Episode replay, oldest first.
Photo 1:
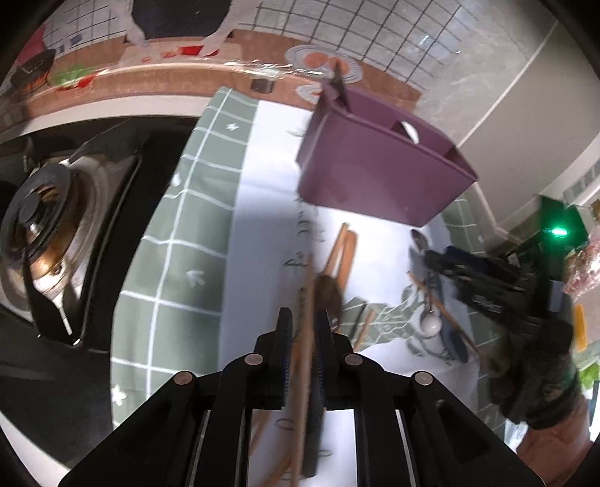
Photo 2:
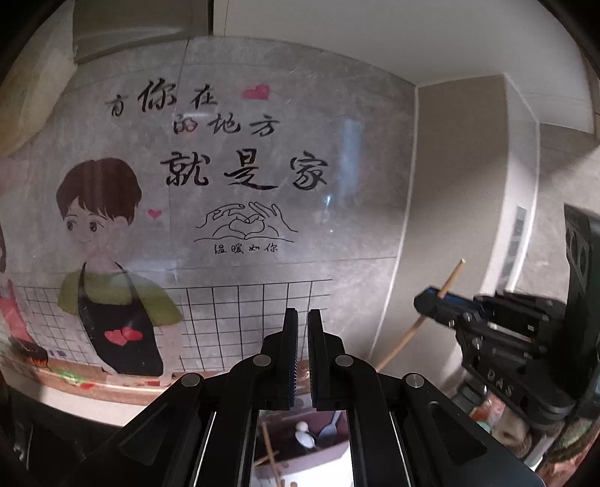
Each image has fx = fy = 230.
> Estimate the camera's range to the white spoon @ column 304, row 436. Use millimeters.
about 293 millimeters
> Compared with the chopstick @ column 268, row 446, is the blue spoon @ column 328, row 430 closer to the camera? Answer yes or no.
no
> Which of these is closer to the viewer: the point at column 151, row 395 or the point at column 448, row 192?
the point at column 448, row 192
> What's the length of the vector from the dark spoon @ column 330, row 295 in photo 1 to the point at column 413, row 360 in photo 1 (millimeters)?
about 110 millimeters
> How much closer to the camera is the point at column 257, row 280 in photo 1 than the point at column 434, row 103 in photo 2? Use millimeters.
113 millimeters
